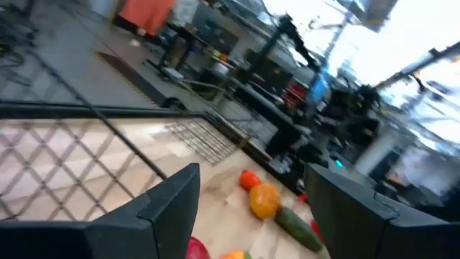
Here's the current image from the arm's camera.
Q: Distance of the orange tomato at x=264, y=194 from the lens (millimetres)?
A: 480
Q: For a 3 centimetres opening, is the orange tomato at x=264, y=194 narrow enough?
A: no
